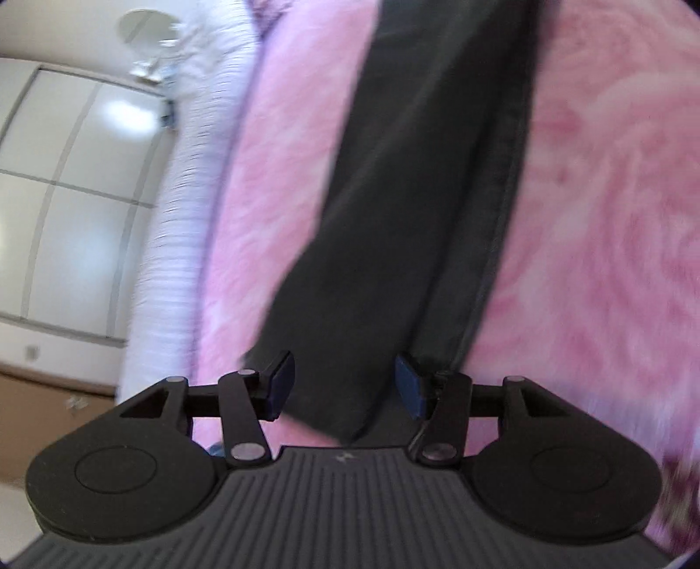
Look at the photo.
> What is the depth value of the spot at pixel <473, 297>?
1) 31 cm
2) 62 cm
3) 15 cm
3
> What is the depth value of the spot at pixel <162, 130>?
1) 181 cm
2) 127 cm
1
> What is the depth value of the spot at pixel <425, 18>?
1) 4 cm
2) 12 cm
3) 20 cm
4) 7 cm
3
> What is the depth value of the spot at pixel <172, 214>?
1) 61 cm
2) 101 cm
1
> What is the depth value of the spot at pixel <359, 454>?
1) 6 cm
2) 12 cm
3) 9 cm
1
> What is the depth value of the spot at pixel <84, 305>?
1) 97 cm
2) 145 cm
2
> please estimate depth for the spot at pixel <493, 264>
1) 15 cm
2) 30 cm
1
